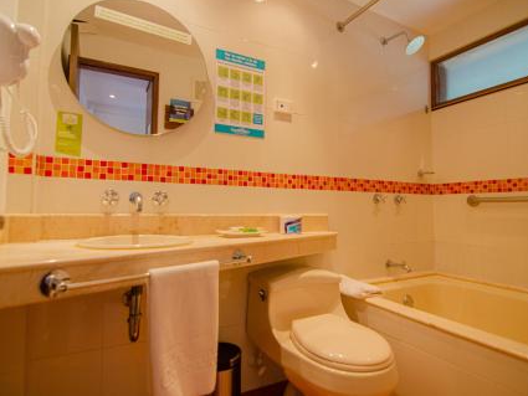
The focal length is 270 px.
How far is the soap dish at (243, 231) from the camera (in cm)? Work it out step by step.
Opposite edges: (216, 232), (264, 232)
Actual span ≈ 23.7 cm
Span in the image = 264 - 216 = 48 px
Depth = focal length * actual span / span in the image = 270 * 23.7 / 48 = 133.3 cm
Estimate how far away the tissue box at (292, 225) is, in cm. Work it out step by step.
Opposite edges: (280, 224), (302, 224)
Actual span ≈ 12.2 cm
Span in the image = 302 - 280 = 22 px
Depth = focal length * actual span / span in the image = 270 * 12.2 / 22 = 149.7 cm
